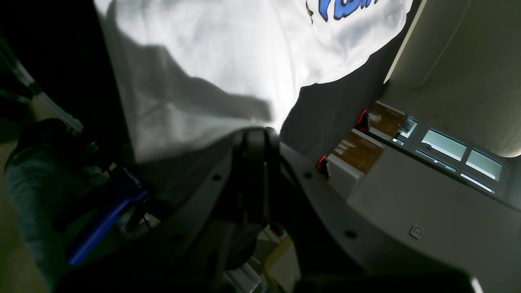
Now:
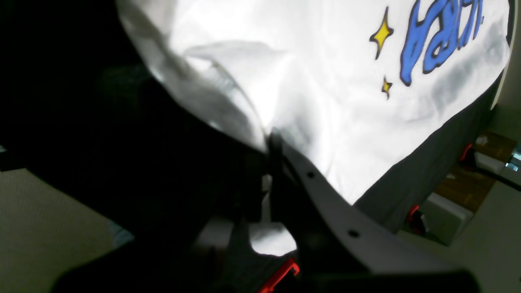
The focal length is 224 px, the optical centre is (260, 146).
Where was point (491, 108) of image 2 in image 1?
[384, 82]
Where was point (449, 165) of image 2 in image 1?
[350, 124]
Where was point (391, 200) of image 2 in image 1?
[305, 143]
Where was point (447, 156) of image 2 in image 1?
[349, 115]
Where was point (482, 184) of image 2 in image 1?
[373, 152]
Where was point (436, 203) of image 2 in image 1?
[337, 164]
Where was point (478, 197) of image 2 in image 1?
[369, 161]
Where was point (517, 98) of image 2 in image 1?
[402, 76]
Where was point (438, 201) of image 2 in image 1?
[338, 163]
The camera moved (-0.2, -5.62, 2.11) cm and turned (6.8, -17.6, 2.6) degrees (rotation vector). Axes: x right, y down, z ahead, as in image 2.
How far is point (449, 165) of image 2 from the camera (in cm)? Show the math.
Match in image 1: (350, 124)
Lens distortion: small
With the camera's turn undone = (350, 124) rotated by (-6.8, 17.6, -2.6) degrees = (443, 143)
Parallax in y = 143 − 165 = -22 px
Pixels from centre = 143 − 146 = -3 px
Depth = (focal length × move down − pixels from centre × move ahead) ÷ parallax = (224 × (-5.62) − (-3) × 2.11) ÷ (-22) = (-1258.88 − (-6.33)) ÷ (-22) = -1252.55 ÷ (-22) = 56.9 cm
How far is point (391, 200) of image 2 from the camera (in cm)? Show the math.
Match in image 1: (305, 143)
Lens distortion: small
With the camera's turn undone = (305, 143) rotated by (-6.8, 17.6, -2.6) degrees = (385, 167)
Parallax in y = 167 − 200 = -33 px
Pixels from centre = 167 − 146 = 21 px
Depth = (focal length × move down − pixels from centre × move ahead) ÷ parallax = (224 × (-5.62) − 21 × 2.11) ÷ (-33) = (-1258.88 − 44.31) ÷ (-33) = -1303.19 ÷ (-33) = 39.5 cm
